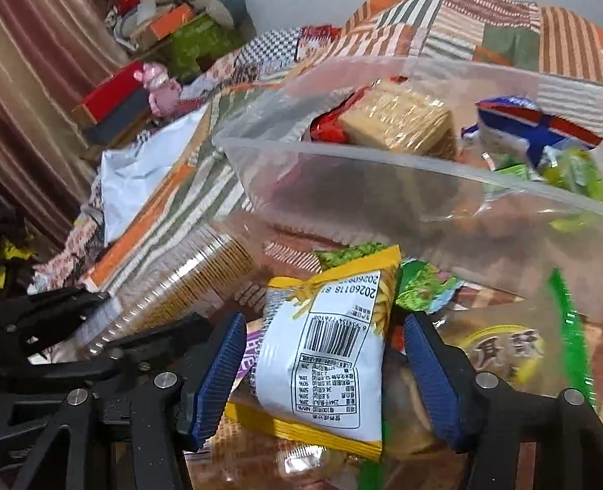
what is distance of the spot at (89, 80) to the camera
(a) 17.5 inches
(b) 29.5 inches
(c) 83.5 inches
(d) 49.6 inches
d
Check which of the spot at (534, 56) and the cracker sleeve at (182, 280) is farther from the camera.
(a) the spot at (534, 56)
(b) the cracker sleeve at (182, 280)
a
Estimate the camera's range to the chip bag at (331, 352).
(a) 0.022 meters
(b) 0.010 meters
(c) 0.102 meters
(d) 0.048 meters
c
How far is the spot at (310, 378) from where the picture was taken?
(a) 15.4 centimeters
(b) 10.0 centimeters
b
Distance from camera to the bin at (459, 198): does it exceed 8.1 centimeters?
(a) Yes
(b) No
a
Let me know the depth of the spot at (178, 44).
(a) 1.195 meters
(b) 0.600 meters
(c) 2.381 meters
a
